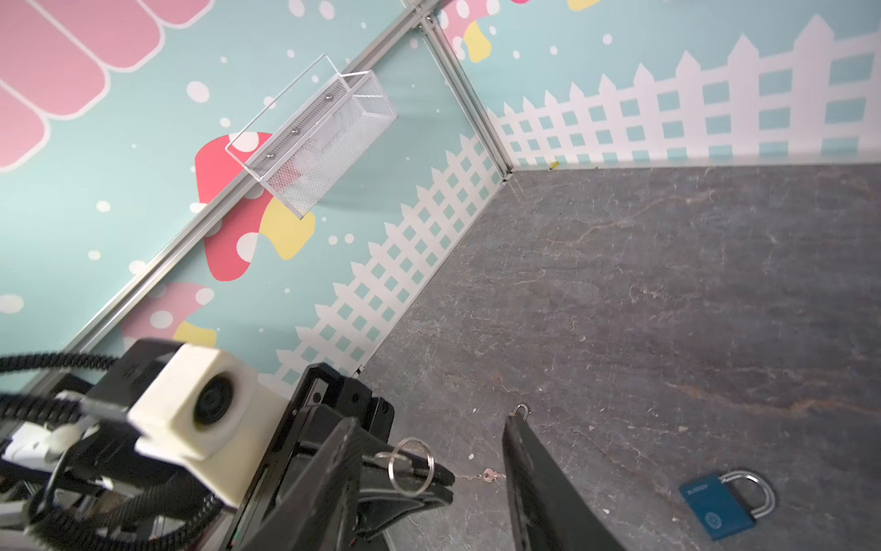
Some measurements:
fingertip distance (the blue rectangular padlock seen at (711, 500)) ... 33.7 centimetres
